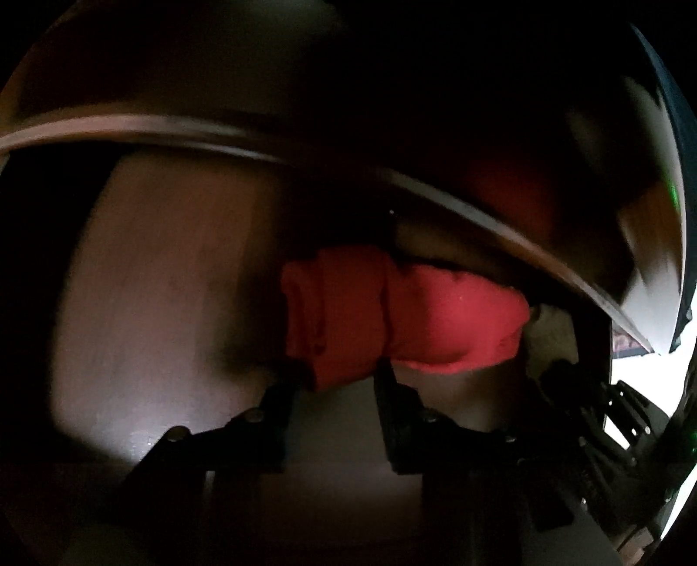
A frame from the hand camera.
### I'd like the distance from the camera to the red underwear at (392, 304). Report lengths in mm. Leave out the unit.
118

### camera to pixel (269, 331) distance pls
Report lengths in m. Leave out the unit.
0.116

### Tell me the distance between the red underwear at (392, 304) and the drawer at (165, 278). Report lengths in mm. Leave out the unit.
105

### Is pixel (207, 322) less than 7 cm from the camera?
No

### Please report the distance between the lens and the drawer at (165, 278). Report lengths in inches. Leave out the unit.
4.1

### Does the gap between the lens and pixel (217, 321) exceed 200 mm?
No

